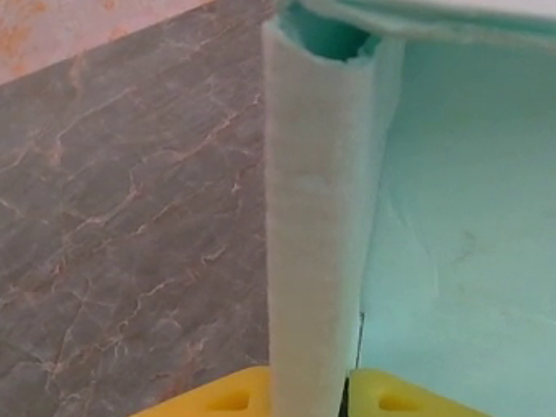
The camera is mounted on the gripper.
<question>Work out how far the surface at (9, 94) is from the camera's viewpoint. I need it in centimetres. Round it.</question>
<answer>41</answer>
<question>nearer the camera? the surface at (545, 362) or the surface at (420, 407)</question>
<answer>surface at (420, 407)</answer>
<question>The surface at (420, 407) is how far from the surface at (89, 53), in centimetres? Round it.</question>
<answer>41</answer>
